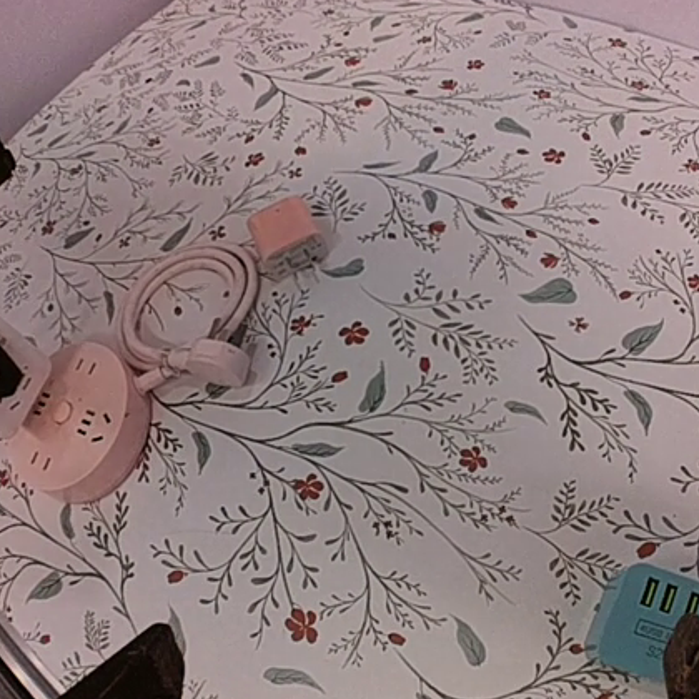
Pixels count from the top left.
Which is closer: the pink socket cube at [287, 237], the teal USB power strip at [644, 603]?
The teal USB power strip
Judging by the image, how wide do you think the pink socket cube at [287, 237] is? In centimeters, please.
About 3.9cm
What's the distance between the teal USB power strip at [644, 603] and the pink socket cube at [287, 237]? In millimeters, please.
About 287mm
